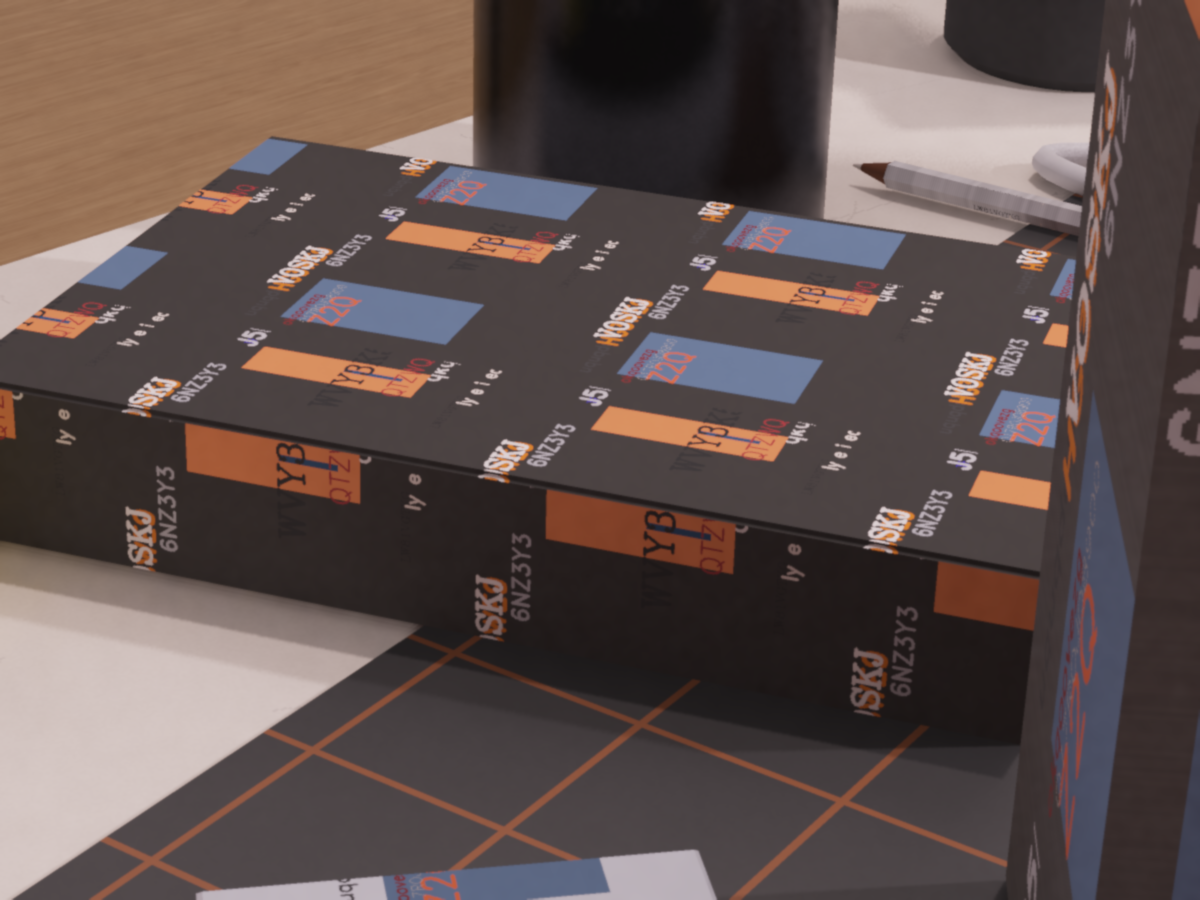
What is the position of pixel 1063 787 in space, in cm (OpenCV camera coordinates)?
(6.0, 4.4, 36.0)

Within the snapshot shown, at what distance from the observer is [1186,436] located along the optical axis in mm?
296

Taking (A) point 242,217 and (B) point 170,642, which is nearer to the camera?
(B) point 170,642

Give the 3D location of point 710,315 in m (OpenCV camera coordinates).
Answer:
(0.022, -0.026, 0.539)

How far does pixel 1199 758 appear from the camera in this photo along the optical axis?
31.4 cm

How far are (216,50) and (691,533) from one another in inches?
123.92

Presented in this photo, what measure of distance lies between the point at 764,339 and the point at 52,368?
134mm

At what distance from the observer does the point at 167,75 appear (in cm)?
343.8

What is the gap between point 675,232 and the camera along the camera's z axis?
0.577 m

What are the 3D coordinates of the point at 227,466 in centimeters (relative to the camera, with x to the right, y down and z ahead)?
(-6.6, 0.3, 49.3)

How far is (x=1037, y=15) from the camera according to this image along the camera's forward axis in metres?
0.760

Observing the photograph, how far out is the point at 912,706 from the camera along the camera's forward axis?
0.467 meters

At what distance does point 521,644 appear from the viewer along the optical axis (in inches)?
19.22

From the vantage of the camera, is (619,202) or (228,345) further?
(619,202)

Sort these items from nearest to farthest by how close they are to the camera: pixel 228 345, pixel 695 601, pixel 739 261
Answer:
pixel 695 601
pixel 228 345
pixel 739 261

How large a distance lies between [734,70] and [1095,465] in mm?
290

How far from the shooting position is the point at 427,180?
1.968ft

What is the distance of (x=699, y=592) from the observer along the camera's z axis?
472 mm

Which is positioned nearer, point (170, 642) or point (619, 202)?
point (170, 642)

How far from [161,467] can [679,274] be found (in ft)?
0.388

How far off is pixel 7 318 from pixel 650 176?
0.147m

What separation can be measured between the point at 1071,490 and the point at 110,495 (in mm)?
202

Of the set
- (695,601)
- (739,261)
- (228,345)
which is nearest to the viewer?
(695,601)
